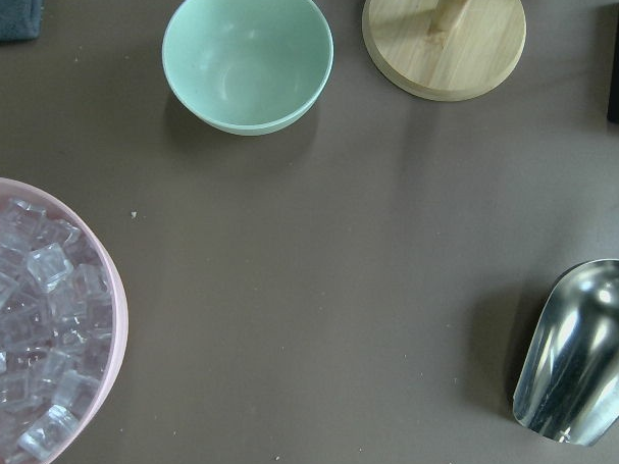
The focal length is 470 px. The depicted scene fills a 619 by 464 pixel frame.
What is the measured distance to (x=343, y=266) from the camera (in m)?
0.395

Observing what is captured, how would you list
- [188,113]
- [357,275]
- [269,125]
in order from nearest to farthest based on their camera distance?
1. [269,125]
2. [357,275]
3. [188,113]

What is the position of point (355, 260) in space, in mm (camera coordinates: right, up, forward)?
(39, -24, 396)

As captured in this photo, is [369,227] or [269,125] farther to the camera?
[369,227]

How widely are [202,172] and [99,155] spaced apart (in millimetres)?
92

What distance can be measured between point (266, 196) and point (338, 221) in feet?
0.214

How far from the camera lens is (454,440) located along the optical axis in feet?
1.213

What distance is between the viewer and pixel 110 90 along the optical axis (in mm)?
424

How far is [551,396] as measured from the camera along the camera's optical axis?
1.181 feet

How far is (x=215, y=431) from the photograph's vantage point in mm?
369

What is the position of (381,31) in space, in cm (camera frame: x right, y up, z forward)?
(6.5, 18.1, 42.4)

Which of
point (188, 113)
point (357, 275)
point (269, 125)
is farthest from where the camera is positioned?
point (188, 113)

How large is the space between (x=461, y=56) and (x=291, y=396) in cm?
32.7

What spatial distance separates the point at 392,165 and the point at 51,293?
0.924 ft

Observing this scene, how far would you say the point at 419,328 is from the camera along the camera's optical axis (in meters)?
0.386

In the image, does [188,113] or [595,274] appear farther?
[188,113]

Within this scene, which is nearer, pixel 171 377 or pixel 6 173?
pixel 171 377

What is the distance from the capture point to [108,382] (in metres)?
0.298

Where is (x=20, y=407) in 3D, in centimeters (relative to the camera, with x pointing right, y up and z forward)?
(-19.8, -12.0, 32.3)

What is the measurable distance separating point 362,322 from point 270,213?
0.392 ft

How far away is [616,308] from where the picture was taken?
0.368 m

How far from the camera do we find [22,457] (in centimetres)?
29.8

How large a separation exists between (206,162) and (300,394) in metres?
0.210
